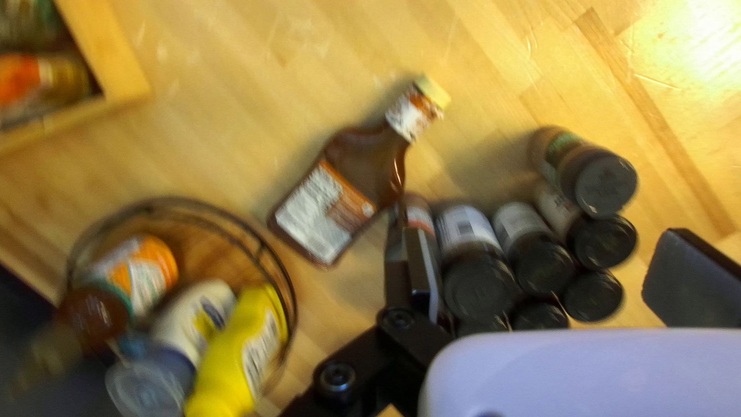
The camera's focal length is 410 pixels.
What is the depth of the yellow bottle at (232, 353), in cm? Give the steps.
Physical size ≈ 6.2 cm
Endpoints: (210, 342), (269, 371)
Size in pixels = √((269 - 210)² + (371 - 342)²) = 66 px
Distance from the camera = focal length × physical size / size in pixels = 410 × 6.2 / 66 = 38.5 cm
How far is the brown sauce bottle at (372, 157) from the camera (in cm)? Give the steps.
Physical size ≈ 19.0 cm
Endpoints: (297, 251), (434, 82)
Size in pixels = √((434 - 297)² + (251 - 82)²) = 218 px
Distance from the camera = focal length × physical size / size in pixels = 410 × 19.0 / 218 = 35.7 cm
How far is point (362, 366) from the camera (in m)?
0.098
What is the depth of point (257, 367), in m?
0.365
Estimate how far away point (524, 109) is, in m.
0.366
